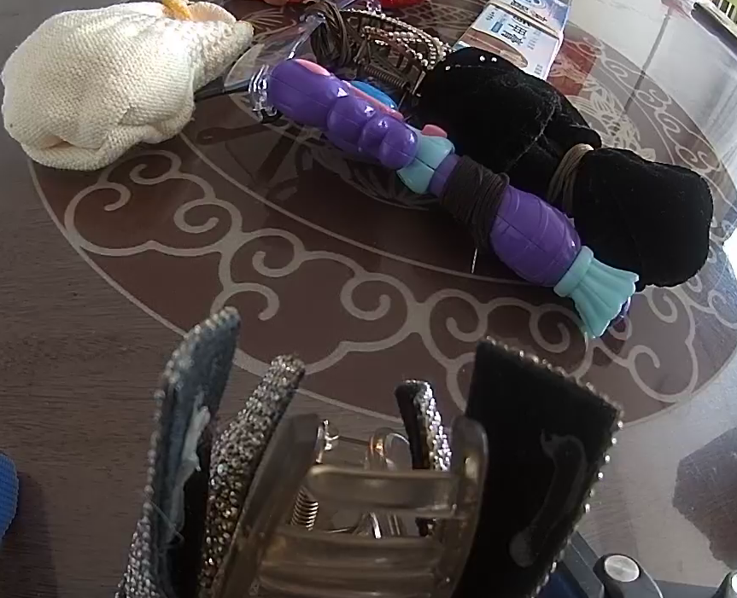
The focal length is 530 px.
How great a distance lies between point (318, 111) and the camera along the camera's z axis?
0.471 ft

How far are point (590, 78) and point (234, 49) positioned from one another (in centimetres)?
20.8

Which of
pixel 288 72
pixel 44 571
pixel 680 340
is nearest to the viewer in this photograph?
pixel 44 571

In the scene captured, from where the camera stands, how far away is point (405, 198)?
17.6cm

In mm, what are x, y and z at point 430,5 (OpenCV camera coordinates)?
(48, -178, 288)

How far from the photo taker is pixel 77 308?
0.127m

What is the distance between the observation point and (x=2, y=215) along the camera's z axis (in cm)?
13.9

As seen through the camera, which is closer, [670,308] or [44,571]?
[44,571]

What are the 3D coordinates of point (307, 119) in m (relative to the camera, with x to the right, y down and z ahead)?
(-0.016, -0.052, 0.146)

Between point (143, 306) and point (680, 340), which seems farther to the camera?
point (680, 340)

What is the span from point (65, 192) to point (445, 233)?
0.126 metres

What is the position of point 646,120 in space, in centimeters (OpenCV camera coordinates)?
(16.8, -9.9, 26.3)

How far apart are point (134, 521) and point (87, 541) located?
0.039 feet

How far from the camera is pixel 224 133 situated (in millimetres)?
179

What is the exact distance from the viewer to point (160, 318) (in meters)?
0.131

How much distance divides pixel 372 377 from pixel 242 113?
0.115 meters

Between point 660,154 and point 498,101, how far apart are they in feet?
0.477

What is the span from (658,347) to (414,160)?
4.17 inches

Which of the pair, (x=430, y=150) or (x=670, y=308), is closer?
(x=430, y=150)

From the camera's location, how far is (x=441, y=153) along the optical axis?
150 millimetres

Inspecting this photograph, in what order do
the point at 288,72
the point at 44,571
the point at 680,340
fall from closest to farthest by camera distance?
1. the point at 44,571
2. the point at 288,72
3. the point at 680,340

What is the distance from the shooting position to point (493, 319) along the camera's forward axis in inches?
6.06

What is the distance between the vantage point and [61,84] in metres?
0.131
